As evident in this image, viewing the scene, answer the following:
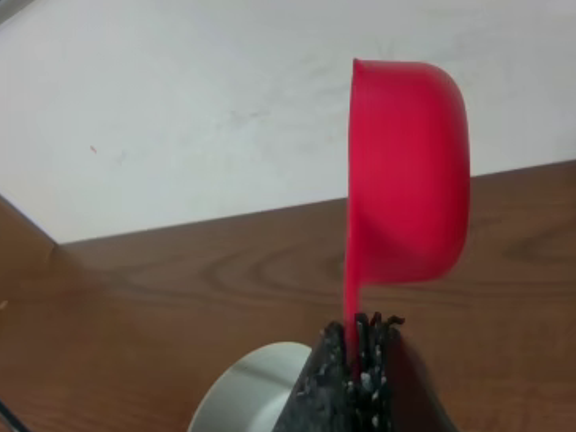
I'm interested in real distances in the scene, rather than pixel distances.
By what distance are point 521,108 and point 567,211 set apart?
0.10 metres

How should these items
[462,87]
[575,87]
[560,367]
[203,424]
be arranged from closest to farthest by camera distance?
[560,367]
[203,424]
[575,87]
[462,87]

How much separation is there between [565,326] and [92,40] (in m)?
0.57

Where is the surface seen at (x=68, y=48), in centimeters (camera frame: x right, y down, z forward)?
(-26.2, -20.3, 63.9)

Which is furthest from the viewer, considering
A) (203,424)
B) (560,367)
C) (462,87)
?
(462,87)

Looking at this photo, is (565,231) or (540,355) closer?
(540,355)

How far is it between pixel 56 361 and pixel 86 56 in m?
0.41

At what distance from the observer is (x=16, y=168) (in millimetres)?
908

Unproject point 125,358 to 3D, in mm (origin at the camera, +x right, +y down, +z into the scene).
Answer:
(-193, 171, 654)

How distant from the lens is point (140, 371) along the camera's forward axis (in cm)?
61.8

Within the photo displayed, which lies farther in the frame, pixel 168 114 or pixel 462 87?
pixel 168 114

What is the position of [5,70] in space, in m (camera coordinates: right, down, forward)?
(-0.377, -0.197, 0.723)

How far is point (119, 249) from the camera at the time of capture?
2.927ft

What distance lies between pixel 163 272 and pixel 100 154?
198 millimetres

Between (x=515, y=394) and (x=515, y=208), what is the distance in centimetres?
18.5

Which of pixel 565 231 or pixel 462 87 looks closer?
pixel 565 231

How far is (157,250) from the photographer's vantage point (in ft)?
2.68

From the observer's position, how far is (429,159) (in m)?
0.10

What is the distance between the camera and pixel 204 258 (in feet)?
2.35

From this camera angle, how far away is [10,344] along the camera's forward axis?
2.837 feet

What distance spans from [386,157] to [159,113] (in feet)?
1.96

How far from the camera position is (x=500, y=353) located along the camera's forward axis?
374mm

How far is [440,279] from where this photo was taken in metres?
0.46
